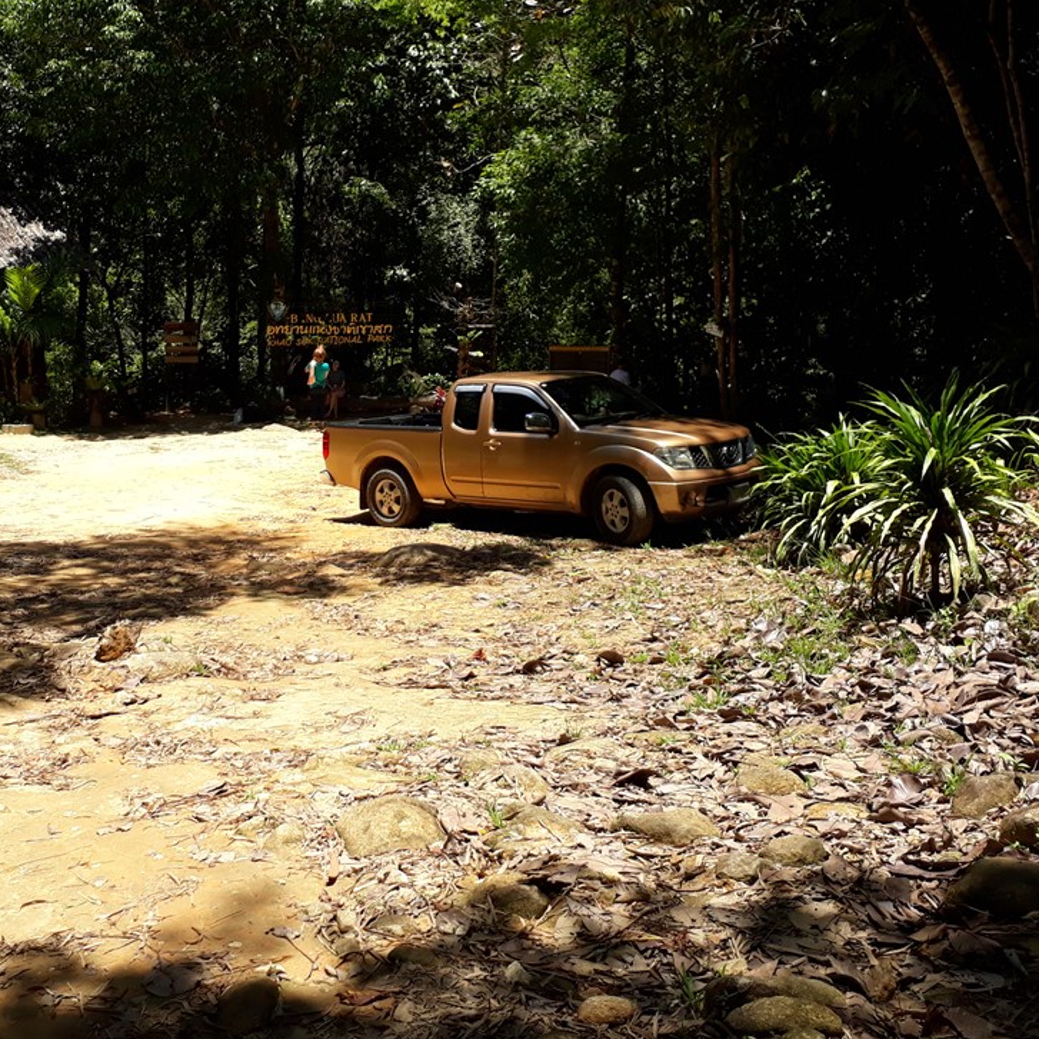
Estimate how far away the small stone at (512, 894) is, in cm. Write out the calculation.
Edges: (468, 891), (548, 907)
True size ≈ 25.7 cm
Size in the image = sqrt((548 - 468)^2 + (907 - 891)^2) = 82 px
Focal length ≈ 1260 px
Depth = focal length * true size / size in the image = 1260 * 25.7 / 82 = 394.9 cm
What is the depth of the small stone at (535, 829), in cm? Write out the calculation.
Edges: (488, 834), (583, 827)
True size ≈ 34.4 cm
Size in the image = sqrt((583 - 488)^2 + (834 - 827)^2) = 95 px
Depth = focal length * true size / size in the image = 1260 * 34.4 / 95 = 456.3 cm
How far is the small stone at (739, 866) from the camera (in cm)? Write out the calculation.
Edges: (714, 864), (763, 869)
True size ≈ 15.7 cm
Size in the image = sqrt((763 - 714)^2 + (869 - 864)^2) = 49 px
Depth = focal length * true size / size in the image = 1260 * 15.7 / 49 = 403.7 cm
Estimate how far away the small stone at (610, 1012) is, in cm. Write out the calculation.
Edges: (577, 1013), (636, 1008)
True size ≈ 15.6 cm
Size in the image = sqrt((636 - 577)^2 + (1013 - 1008)^2) = 59 px
Depth = focal length * true size / size in the image = 1260 * 15.6 / 59 = 333.2 cm
